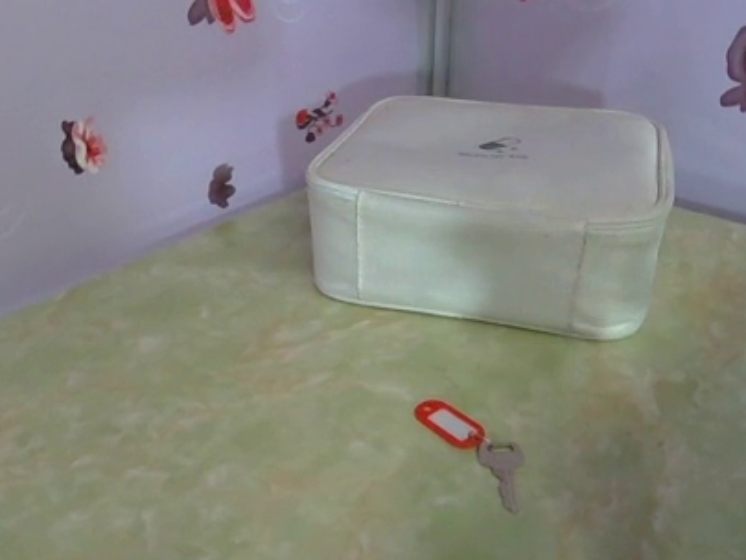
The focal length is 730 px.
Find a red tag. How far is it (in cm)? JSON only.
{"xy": [435, 415], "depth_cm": 43.7}
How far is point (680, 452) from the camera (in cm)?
40.7
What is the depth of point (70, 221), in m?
0.589
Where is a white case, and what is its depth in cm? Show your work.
Location: (468, 209)
Edges: (308, 180), (662, 233)
Size in the image = √((662 - 308)² + (233 - 180)²) = 358 px
Physical size ≈ 24.0 cm
Depth = focal length × physical size / size in the image = 730 × 24.0 / 358 = 48.9 cm
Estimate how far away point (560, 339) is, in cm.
50.3
